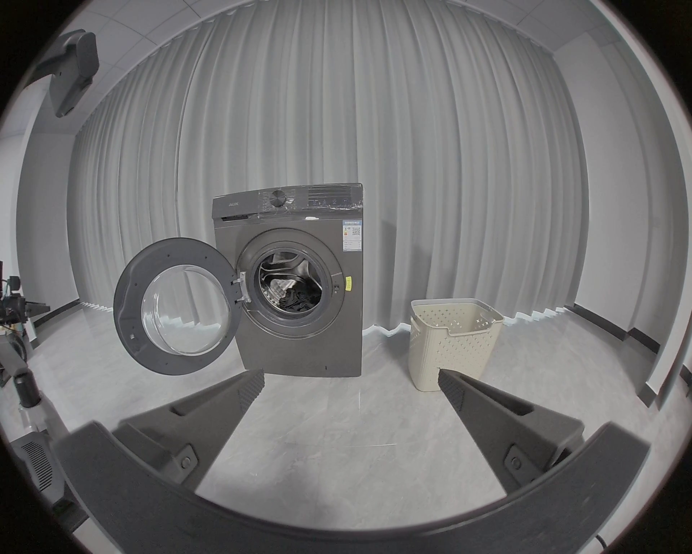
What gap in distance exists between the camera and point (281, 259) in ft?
3.20

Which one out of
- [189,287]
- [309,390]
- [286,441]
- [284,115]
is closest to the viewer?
[286,441]

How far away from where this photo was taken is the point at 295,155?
37.92 inches

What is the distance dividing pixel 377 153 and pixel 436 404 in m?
1.28

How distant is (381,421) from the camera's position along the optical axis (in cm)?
60.0

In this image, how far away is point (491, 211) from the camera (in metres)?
0.98

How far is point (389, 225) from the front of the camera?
1062mm

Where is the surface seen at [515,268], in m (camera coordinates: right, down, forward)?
(1.228, -0.059, 1.074)

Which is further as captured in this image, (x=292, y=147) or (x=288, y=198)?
(x=292, y=147)

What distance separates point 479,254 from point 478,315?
1.551 feet

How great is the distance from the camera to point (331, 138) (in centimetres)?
92.5

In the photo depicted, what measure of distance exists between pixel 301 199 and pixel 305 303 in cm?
46.5

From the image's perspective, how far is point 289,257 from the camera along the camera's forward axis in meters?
0.95

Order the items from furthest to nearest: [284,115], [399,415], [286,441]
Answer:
[284,115] → [399,415] → [286,441]

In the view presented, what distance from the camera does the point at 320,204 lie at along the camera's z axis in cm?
61.6

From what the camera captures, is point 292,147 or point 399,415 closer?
point 399,415

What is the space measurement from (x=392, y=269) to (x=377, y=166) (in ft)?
2.02

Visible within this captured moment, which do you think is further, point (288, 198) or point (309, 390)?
point (309, 390)

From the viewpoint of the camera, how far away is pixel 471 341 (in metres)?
0.63

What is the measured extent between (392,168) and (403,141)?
18.2cm

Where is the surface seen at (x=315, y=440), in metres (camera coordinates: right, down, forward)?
(-0.112, 0.579, 0.524)

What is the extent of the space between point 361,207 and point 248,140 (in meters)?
0.99

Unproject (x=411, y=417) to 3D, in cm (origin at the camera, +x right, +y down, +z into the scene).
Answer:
(25.2, 54.9, 60.0)
